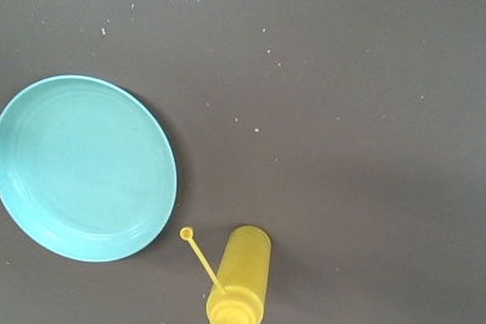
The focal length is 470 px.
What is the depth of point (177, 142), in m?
0.485
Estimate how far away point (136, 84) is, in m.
0.470
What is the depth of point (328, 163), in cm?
47.7
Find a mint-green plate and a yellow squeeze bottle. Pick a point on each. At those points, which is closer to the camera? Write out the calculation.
Mint-green plate: pixel (82, 160), depth ≈ 49.7 cm
Yellow squeeze bottle: pixel (237, 298), depth ≈ 36.8 cm
Depths: 36.8 < 49.7
Closer: yellow squeeze bottle
